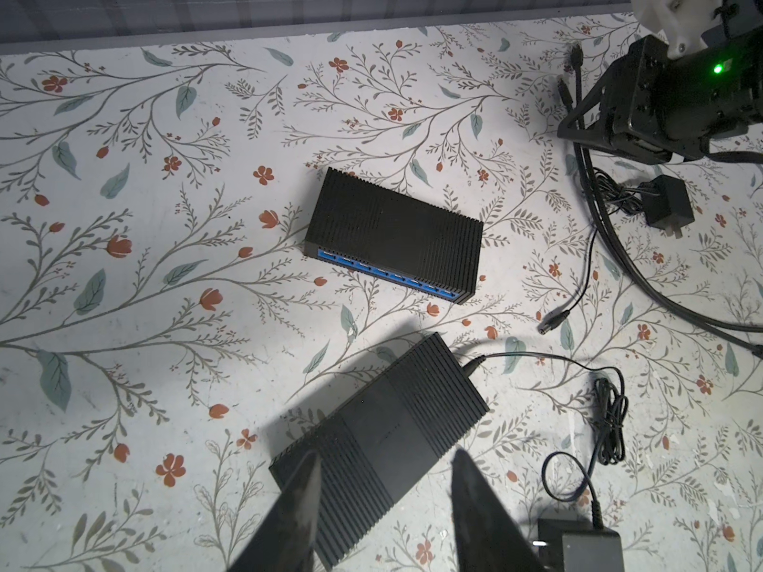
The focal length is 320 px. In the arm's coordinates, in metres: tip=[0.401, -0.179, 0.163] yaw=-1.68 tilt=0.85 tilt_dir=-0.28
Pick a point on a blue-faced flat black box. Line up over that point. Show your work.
Blue-faced flat black box: at (393, 223)
Spot straight below the gripper: (345, 442)
Offset right in the image ≈ 0.033 m
Offset up in the image ≈ 0.151 m
Image right, in the arm's axes = (cos(yaw), sin(yaw)) = (cos(-1.68), sin(-1.68)) = (-0.109, -0.994)
Image up, in the arm's axes = (-sin(yaw), cos(yaw)) = (0.994, -0.109)
Move = offset right * image right + offset up * image up = 0.033 * (-0.109, -0.994) + 0.151 * (0.994, -0.109) = (0.146, -0.049) m
Goal = tip + move = (0.401, -0.179) + (0.146, -0.049) = (0.547, -0.228) m
Distance to move = sqrt(0.146^2 + (-0.049)^2) = 0.154 m
Lined up already (within 0.02 m)? 0.154 >= 0.02, so no
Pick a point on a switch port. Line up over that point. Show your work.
Switch port: at (373, 270)
Spot straight below the gripper: (345, 442)
Offset right in the image ≈ 0.018 m
Offset up in the image ≈ 0.119 m
Image right, in the arm's axes = (cos(yaw), sin(yaw)) = (cos(-1.68), sin(-1.68)) = (-0.109, -0.994)
Image up, in the arm's axes = (-sin(yaw), cos(yaw)) = (0.994, -0.109)
Move = offset right * image right + offset up * image up = 0.018 * (-0.109, -0.994) + 0.119 * (0.994, -0.109) = (0.116, -0.031) m
Goal = tip + move = (0.401, -0.179) + (0.116, -0.031) = (0.517, -0.210) m
Distance to move = sqrt(0.116^2 + (-0.031)^2) = 0.120 m
Lined up already (within 0.02 m)? 0.120 >= 0.02, so no
